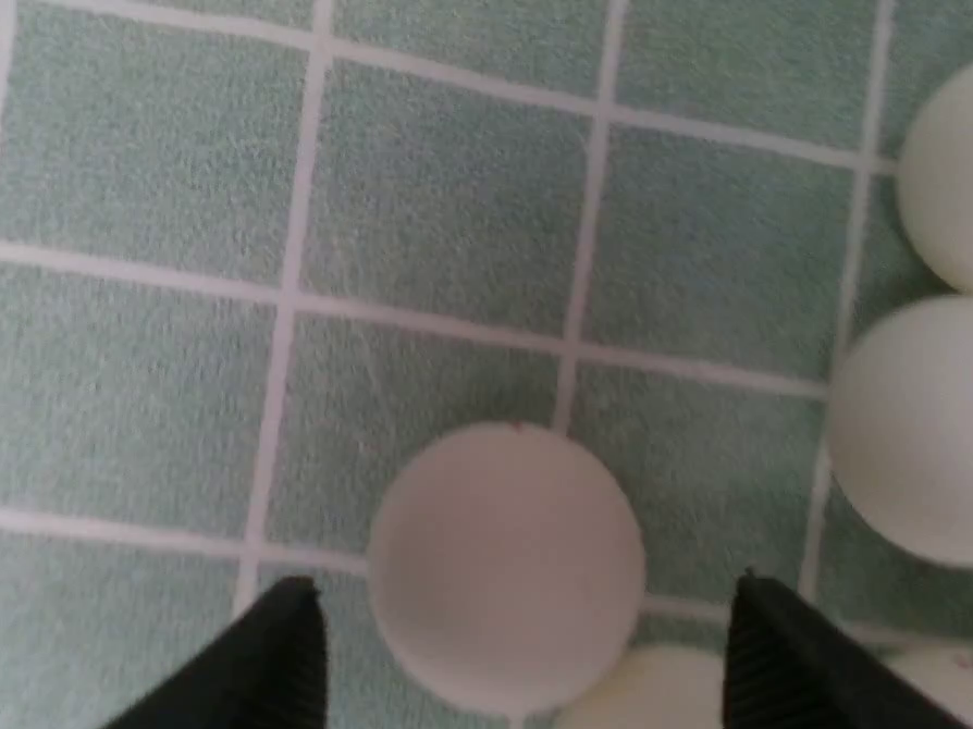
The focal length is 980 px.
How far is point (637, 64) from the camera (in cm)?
16.4
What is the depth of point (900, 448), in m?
0.146
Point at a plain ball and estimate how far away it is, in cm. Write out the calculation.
Position in the image: (967, 400)
Edges: (969, 297), (969, 566)
Apparent size = 566 - 297 = 269 px
Real size ~ 4.1 cm
Depth = focal length * real size / apparent size = 980 * 4.1 / 269 = 14.9 cm
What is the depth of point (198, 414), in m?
0.152
